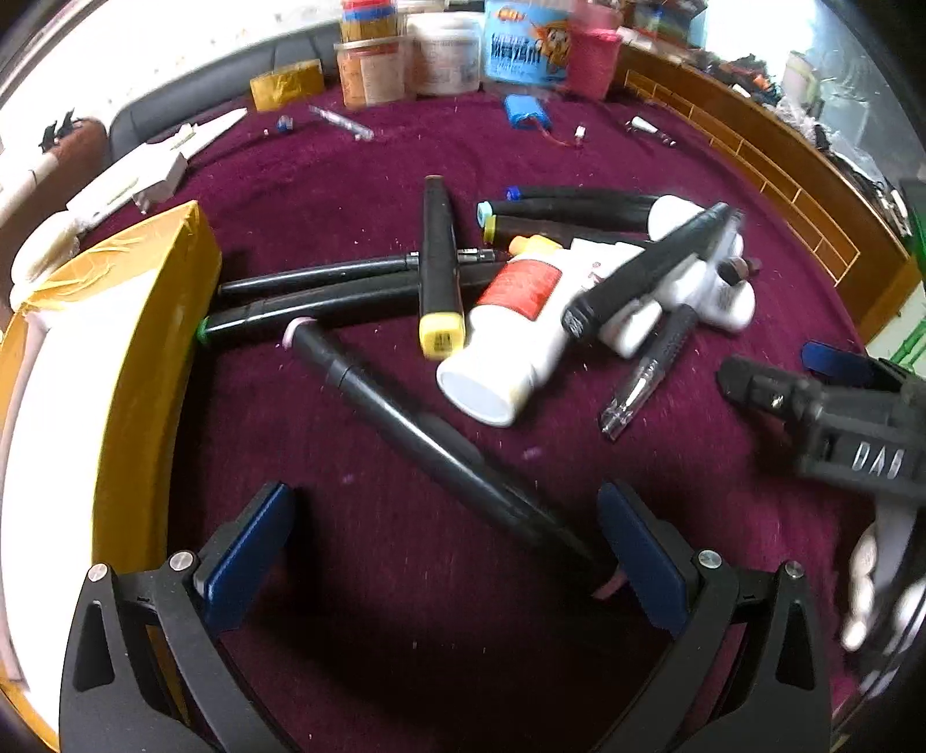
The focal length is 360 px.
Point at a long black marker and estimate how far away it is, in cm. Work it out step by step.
Location: (429, 440)
Opposite edges: (429, 475), (461, 435)
Size in pixels = sqrt((461 - 429)**2 + (475 - 435)**2) = 51 px
Actual size ~ 1.6 cm
Depth = focal length * actual size / size in pixels = 360 * 1.6 / 51 = 11.3 cm
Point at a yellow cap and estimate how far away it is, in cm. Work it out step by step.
Location: (441, 333)
Opposite edges: (419, 335), (465, 335)
Size in pixels = 465 - 419 = 46 px
Actual size ~ 1.4 cm
Depth = focal length * actual size / size in pixels = 360 * 1.4 / 46 = 11.0 cm
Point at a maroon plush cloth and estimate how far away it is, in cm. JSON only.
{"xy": [406, 628], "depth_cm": 9.2}
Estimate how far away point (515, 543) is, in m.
0.106
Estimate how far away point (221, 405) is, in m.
0.129
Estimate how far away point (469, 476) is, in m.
0.104
